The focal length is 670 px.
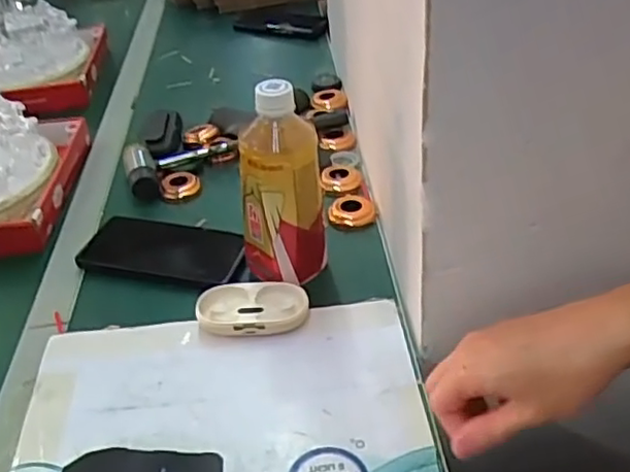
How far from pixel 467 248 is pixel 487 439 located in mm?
134

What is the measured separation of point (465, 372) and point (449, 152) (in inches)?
5.47

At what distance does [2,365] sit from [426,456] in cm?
39.1

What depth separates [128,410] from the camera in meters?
0.513

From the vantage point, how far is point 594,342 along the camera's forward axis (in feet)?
1.249

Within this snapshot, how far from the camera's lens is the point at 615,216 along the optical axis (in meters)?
0.477

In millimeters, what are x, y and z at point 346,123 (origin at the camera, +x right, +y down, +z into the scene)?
(39, -139, 827)

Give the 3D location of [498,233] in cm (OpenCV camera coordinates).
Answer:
(12.9, -0.2, 48.0)

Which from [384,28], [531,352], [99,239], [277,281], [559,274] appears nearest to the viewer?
[531,352]

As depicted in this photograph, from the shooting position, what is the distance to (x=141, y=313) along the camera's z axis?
60.7 cm

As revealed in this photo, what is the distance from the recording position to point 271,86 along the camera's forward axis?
527mm

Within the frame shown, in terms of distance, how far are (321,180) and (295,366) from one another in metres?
0.260

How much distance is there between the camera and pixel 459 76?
1.324 ft

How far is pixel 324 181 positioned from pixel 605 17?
382 mm

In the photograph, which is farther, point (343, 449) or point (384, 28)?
point (384, 28)

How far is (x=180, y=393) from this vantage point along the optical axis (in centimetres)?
52.4

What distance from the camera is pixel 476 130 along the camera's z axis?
16.91 inches

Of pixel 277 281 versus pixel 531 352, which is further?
pixel 277 281

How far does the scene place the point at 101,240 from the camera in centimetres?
66.0

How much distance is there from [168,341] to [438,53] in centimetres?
33.2

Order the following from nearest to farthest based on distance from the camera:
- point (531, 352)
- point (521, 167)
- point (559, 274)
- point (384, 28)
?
point (531, 352)
point (521, 167)
point (559, 274)
point (384, 28)

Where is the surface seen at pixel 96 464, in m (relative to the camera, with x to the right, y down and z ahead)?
(-0.160, 0.167, 0.479)

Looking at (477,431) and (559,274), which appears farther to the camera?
(559,274)
